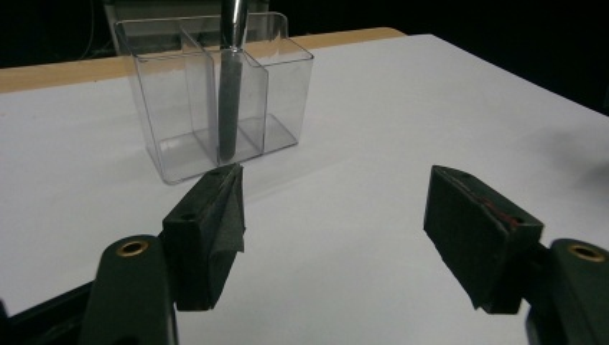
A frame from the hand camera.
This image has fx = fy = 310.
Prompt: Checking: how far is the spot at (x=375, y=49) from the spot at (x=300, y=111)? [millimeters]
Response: 321

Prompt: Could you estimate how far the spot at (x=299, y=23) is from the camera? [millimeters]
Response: 2362

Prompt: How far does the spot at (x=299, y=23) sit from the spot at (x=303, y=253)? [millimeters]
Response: 2454

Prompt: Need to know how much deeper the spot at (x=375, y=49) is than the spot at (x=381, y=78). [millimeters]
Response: 82

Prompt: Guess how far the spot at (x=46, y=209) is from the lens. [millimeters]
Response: 209

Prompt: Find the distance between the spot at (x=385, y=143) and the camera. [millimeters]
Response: 330

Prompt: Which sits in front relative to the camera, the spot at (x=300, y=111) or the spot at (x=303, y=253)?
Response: spot at (x=303, y=253)

